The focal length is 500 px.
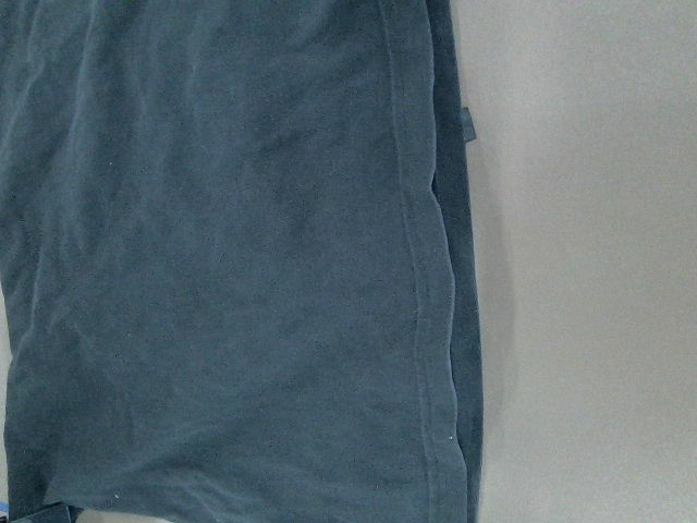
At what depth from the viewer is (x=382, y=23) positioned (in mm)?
246

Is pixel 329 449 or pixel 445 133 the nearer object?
pixel 445 133

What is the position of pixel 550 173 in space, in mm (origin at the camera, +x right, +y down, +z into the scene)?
(93, -40, 234)

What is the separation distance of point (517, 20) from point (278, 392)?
0.771 ft

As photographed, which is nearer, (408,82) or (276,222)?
(408,82)

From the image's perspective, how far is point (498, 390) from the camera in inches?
10.28

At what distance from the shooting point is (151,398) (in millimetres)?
337

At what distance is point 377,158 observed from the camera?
257mm

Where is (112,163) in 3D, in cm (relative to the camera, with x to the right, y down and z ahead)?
(-15.3, -6.2, 32.4)

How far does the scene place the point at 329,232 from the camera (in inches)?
10.70

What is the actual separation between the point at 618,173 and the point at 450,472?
0.574ft

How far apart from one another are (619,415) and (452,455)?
8.6 centimetres

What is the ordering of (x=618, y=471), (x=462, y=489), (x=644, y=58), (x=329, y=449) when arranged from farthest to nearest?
(x=329, y=449), (x=462, y=489), (x=618, y=471), (x=644, y=58)

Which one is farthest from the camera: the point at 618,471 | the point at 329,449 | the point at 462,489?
the point at 329,449

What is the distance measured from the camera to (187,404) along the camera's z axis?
322mm

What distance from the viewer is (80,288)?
353mm

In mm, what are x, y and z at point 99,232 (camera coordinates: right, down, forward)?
(-168, -18, 338)

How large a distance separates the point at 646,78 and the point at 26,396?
45.6 cm

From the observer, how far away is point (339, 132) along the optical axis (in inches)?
10.32

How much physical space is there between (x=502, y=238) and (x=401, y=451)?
0.432 ft

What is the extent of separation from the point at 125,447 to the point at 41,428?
0.302 feet

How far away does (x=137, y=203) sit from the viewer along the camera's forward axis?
0.322 meters

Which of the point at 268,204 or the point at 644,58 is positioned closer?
the point at 644,58
